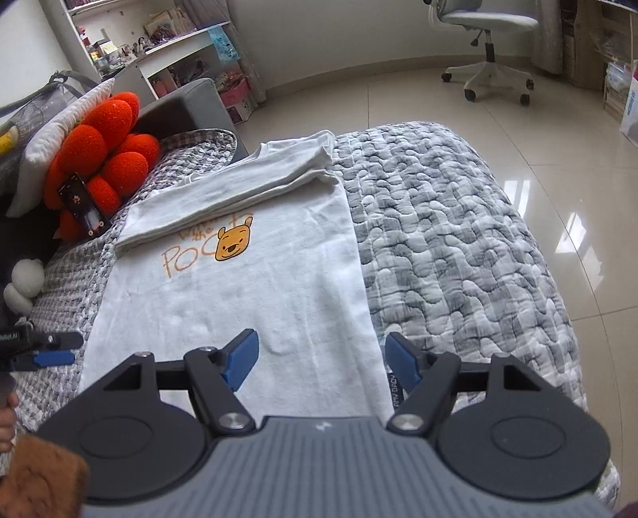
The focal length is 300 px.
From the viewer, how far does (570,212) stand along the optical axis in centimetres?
66.0

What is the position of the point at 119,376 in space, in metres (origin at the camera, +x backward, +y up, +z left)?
(-0.069, -0.034, 0.061)

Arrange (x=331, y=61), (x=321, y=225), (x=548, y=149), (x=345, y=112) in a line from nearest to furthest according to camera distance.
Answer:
(x=321, y=225) < (x=548, y=149) < (x=345, y=112) < (x=331, y=61)

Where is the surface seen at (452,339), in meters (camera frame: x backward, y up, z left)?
(-0.187, -0.052, -0.091)

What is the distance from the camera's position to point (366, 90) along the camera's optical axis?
159.3 cm

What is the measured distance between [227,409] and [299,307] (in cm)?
17.8

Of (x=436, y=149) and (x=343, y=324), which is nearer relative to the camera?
(x=343, y=324)

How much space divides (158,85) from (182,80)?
23.4 cm

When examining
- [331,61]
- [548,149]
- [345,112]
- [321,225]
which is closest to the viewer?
[321,225]

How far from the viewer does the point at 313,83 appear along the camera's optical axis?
1867 millimetres

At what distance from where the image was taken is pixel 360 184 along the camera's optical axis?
1.056 feet

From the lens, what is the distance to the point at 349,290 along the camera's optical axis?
23.0 centimetres

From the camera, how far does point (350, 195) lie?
314 mm

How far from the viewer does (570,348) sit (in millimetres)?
163

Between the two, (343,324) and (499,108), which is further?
(499,108)

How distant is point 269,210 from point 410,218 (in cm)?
15.8

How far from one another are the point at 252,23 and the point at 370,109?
114.8 cm

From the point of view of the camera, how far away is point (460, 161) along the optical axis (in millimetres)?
310

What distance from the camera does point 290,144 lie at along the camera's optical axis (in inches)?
16.99

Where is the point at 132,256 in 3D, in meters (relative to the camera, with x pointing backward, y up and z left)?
(-0.376, 0.011, 0.278)

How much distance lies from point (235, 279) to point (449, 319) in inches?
7.78

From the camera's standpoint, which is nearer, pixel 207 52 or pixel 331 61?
pixel 207 52

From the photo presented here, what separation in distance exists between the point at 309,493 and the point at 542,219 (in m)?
0.930
